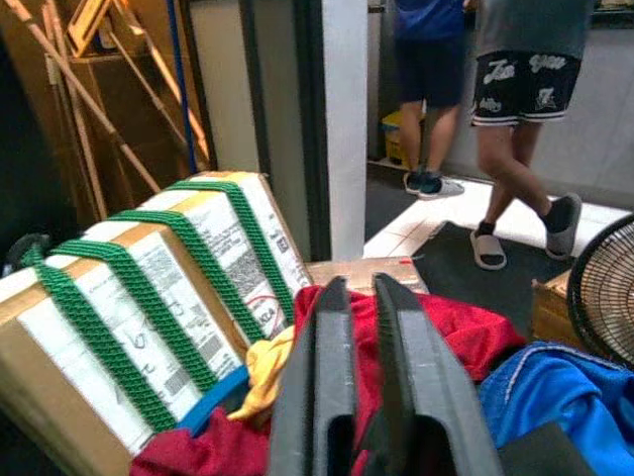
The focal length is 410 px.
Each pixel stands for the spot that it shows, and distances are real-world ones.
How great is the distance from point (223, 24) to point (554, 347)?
931mm

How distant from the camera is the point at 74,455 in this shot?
0.248 m

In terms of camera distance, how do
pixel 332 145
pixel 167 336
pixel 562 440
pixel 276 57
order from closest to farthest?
1. pixel 562 440
2. pixel 167 336
3. pixel 276 57
4. pixel 332 145

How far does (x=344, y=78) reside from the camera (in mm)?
1077

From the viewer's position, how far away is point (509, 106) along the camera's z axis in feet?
3.986

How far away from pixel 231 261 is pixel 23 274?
0.145 meters

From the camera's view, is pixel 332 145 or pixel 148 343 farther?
pixel 332 145

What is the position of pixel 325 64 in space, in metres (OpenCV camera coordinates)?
(0.021, -0.426, 1.003)

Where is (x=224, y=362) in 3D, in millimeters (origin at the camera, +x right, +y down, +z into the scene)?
(-74, 99, 328)

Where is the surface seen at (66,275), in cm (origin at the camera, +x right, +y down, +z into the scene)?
(-16.1, 2.4, 26.3)

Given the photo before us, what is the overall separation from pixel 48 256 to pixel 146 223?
0.227 ft

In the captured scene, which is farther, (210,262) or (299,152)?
(299,152)

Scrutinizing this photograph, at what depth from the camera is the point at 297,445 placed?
63 mm

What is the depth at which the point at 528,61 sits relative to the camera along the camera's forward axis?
1.156 m

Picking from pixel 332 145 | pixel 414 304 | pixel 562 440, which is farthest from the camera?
pixel 332 145

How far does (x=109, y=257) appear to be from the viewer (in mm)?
278

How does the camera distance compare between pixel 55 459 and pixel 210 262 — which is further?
pixel 210 262

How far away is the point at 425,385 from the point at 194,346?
270 mm

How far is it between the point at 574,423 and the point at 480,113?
1221mm

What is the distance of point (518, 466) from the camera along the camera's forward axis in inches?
7.00

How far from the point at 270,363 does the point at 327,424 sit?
0.850ft

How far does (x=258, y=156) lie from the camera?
989 millimetres

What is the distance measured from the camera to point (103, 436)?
0.257 meters
